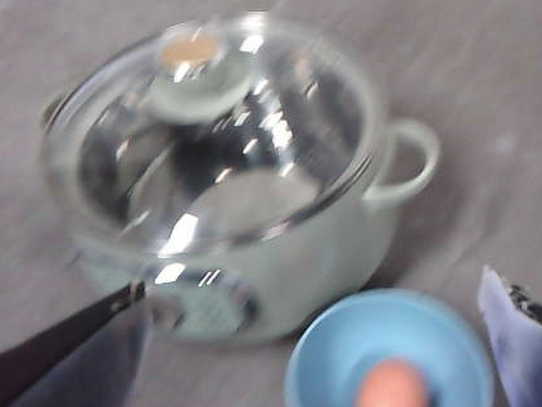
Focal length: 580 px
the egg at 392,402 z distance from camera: 35.6 centimeters
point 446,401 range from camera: 37.2 centimeters
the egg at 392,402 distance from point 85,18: 66.5 centimeters
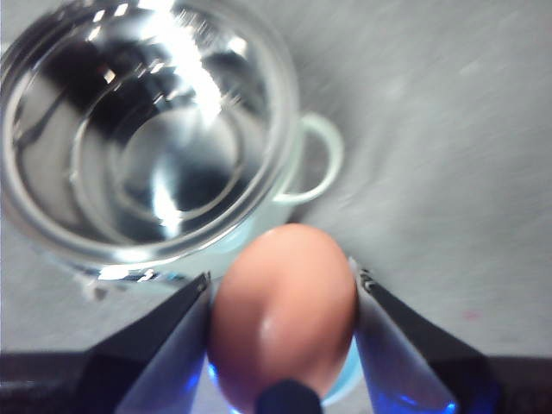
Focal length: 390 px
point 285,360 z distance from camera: 10.1 centimeters
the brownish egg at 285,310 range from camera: 10.6 centimeters
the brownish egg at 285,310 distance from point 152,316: 3.5 centimeters
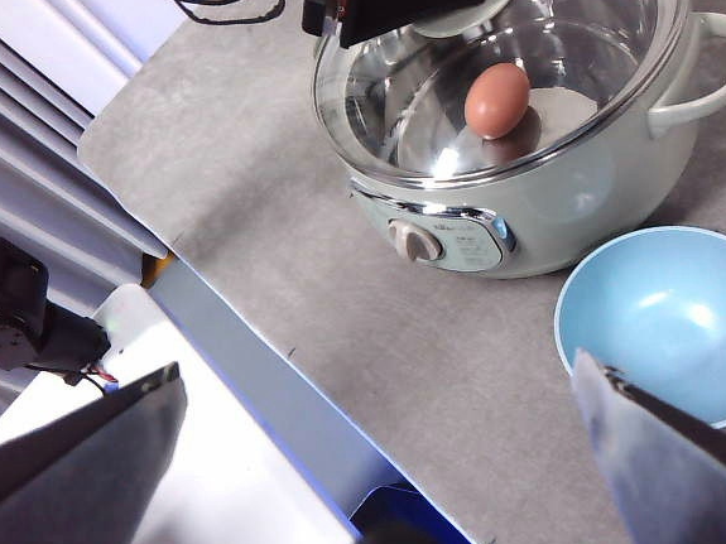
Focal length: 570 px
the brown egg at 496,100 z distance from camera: 39.3 centimeters
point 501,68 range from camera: 40.3 centimeters
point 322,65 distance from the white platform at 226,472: 32.6 centimeters
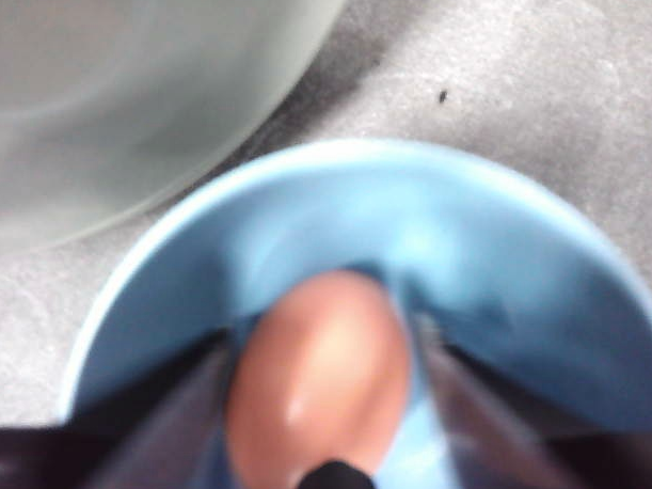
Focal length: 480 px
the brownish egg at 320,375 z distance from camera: 10.4 centimeters
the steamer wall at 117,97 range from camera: 14.6 centimeters
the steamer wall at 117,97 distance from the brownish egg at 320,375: 10.4 centimeters
